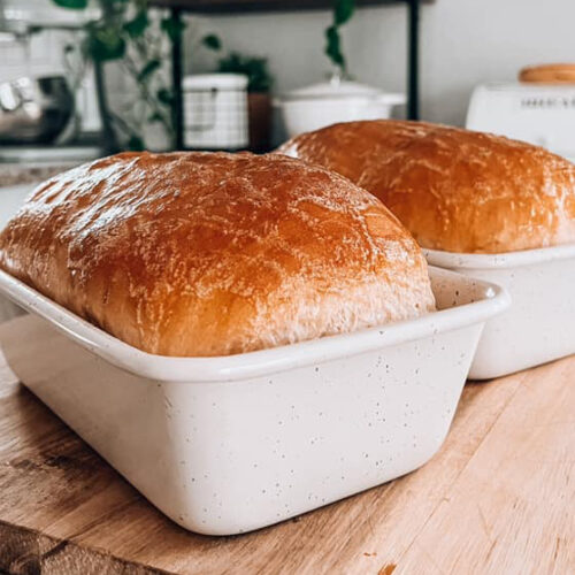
From the camera, how far is the canister lid near (215, 82)? Use m. Tell me briefly.
From the viewpoint of this photo, the canister lid near (215, 82) is 2.44 m away.
Camera distance of the potted plant near (253, 90)? Use m. Tell me briefly.
The potted plant near (253, 90) sits 2.65 m from the camera.
What distance is the point at (570, 71) from the camera at? Use m. Tell me briefly.
The z-distance from the camera to the point at (570, 71) is 2.20 m.
what is distance of the point at (211, 365) to the camera
Use m. Tell me briefly.
The z-distance from the camera to the point at (211, 365) is 1.20 m.
Tell me the distance between the potted plant near (253, 90) and the canister lid near (215, 82). Use m. Tell me briefly.
distance from the potted plant near (253, 90) to the canister lid near (215, 82) is roughly 0.22 m
Is the point at (472, 468) more than 0.78 m from where the picture was taken? Answer yes or no.
Yes
